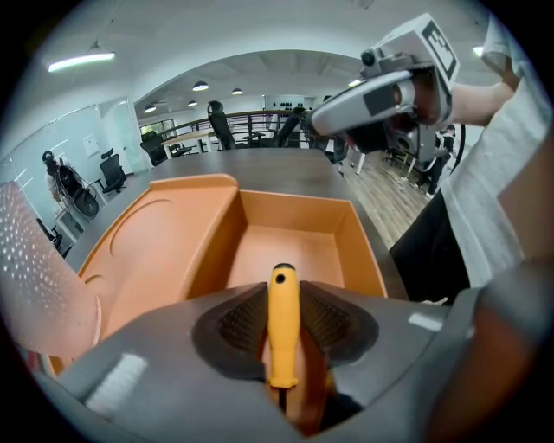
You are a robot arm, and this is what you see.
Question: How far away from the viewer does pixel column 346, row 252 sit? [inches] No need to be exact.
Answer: Looks like 5 inches.

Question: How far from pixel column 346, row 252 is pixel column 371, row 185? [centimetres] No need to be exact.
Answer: That's roughly 239 centimetres.

